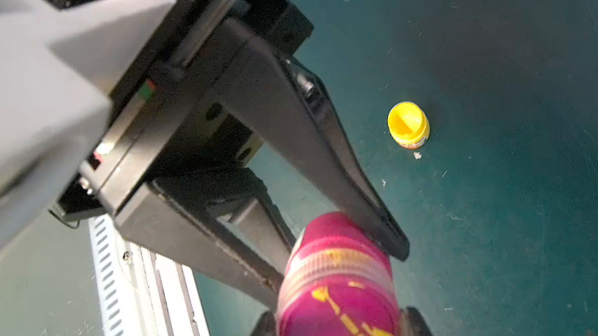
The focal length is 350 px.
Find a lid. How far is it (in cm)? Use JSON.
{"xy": [337, 334], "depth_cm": 8.7}
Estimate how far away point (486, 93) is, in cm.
31.8
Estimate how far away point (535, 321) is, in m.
0.256
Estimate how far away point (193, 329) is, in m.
0.365
